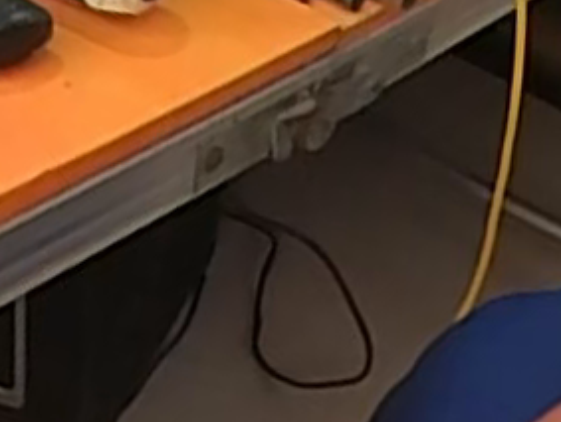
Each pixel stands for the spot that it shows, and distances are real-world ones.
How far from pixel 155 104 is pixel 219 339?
0.654 m

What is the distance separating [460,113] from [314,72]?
83.1 centimetres

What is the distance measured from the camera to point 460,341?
42.8 cm

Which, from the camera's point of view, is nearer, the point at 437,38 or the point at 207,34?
the point at 207,34

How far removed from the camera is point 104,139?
1.281 ft

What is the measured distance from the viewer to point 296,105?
462 mm

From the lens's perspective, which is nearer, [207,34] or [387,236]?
[207,34]

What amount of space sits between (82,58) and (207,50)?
4.1 cm

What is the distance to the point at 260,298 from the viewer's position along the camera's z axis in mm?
1098

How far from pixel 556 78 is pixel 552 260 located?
0.667 ft

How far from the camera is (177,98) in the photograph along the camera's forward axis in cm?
41.6

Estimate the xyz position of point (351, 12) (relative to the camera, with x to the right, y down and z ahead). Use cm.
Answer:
(2.5, -6.8, 46.8)

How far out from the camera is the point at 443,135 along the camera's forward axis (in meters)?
1.283

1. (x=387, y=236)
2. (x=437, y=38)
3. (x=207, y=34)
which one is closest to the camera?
(x=207, y=34)

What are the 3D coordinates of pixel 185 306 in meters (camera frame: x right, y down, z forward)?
(-0.078, 0.078, 1.112)

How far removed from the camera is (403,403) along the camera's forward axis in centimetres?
43.9

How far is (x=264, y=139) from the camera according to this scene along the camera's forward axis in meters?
0.455

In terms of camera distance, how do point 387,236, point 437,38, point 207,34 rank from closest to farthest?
point 207,34
point 437,38
point 387,236

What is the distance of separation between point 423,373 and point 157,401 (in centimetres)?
59.9

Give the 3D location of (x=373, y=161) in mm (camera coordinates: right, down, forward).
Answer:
(77, -42, 1140)

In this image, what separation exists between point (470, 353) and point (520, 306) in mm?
22

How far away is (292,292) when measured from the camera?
1095 mm
